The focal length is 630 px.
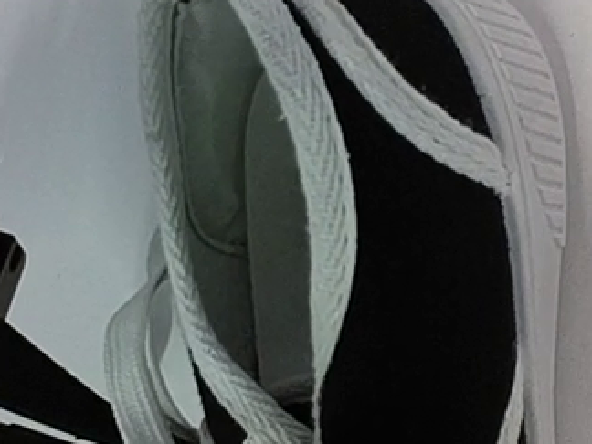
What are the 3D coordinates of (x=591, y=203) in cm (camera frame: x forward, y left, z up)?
(13.5, -6.8, 0.4)

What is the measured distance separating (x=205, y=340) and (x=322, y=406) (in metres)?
0.030

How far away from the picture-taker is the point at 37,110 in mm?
292

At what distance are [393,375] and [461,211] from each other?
2.7cm

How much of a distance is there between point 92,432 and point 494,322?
0.083 metres

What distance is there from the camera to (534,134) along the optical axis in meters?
0.118

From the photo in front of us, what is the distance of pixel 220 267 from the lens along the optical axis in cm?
13.0

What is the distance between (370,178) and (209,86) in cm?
4.8

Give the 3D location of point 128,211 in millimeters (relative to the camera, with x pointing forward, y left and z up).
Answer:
(239, 65, 4)

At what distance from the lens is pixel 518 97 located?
0.115 metres

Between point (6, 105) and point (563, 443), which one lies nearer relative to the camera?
point (563, 443)

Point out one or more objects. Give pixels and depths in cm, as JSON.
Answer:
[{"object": "black canvas", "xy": [419, 284], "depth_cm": 9.2}]

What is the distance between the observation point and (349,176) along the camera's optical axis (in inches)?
3.46

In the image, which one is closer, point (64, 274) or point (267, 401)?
point (267, 401)

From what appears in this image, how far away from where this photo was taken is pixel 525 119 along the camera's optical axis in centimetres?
11.5

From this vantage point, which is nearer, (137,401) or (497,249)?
(497,249)

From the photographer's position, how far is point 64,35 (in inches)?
11.05

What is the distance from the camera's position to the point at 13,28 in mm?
318
